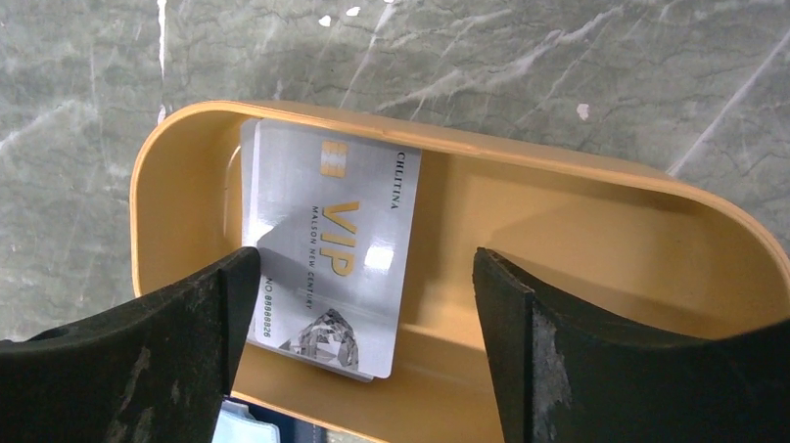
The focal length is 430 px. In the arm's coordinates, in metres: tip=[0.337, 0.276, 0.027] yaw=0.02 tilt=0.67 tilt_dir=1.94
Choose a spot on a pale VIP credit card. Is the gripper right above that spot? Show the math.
Pale VIP credit card: at (330, 181)
Going straight down, the gripper lands at: (366, 259)
Gap right in the picture ≈ -0.008 m
Gap up in the picture ≈ 0.028 m
Picture right, in the arm's axes = (cos(yaw), sin(yaw)) = (cos(0.02), sin(0.02)) = (1.000, 0.020)
Picture up, in the arm's axes = (-sin(yaw), cos(yaw)) = (-0.020, 1.000)
Move = gap right × picture right + gap up × picture up = -0.008 × (1.000, 0.020) + 0.028 × (-0.020, 1.000) = (-0.009, 0.028) m
Target = tip + move = (0.337, 0.276) + (-0.009, 0.028) = (0.328, 0.304) m
Distance to move = √((-0.009)² + 0.028²) = 0.029 m
Lined up (within 0.02 m)? 0.029 ≥ 0.02, so no
